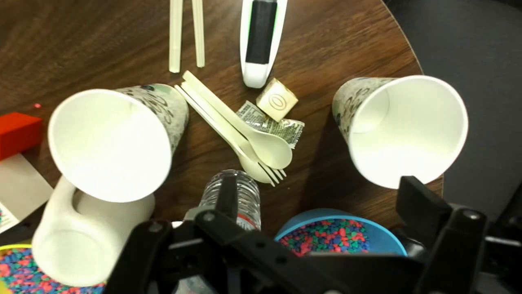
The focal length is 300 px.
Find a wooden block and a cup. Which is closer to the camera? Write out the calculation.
Wooden block: at (21, 125), depth ≈ 30.8 cm
Cup: at (116, 128), depth ≈ 23.1 cm
Depths: 23.1 < 30.8
Answer: cup
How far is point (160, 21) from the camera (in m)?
0.302
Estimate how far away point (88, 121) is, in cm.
22.5
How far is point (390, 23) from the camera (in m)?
0.303
